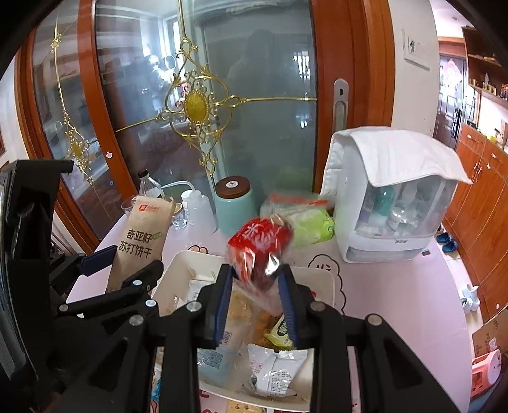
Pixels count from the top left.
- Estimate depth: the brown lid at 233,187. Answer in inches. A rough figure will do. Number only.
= 18
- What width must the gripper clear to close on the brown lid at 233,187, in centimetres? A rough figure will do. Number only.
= 9
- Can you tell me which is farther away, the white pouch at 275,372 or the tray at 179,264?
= tray
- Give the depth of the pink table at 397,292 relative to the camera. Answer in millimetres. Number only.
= 338
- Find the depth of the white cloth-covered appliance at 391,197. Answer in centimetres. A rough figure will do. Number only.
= 31
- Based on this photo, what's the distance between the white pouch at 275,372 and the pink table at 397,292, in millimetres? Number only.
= 331
